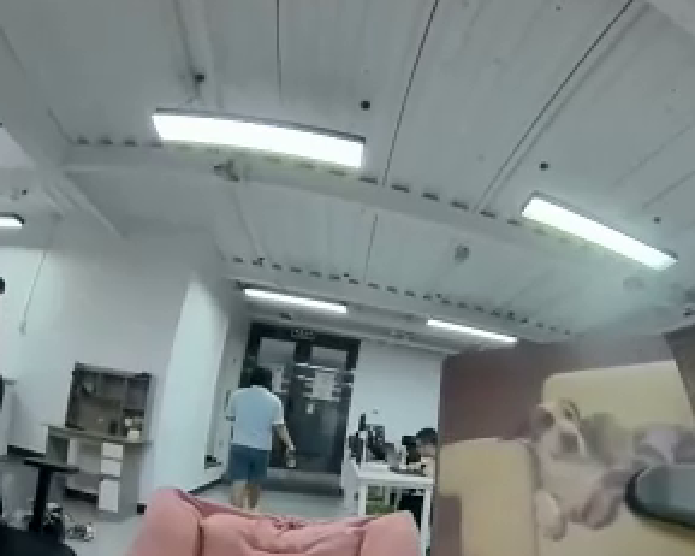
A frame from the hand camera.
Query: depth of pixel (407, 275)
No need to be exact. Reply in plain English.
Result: Its depth is about 4.4 metres.
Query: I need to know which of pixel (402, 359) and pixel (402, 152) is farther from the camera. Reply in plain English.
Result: Pixel (402, 359).
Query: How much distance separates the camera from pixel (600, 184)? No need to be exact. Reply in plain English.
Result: Around 2.3 metres.
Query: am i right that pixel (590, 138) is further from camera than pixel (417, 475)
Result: no
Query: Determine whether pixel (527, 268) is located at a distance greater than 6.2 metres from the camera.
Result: no
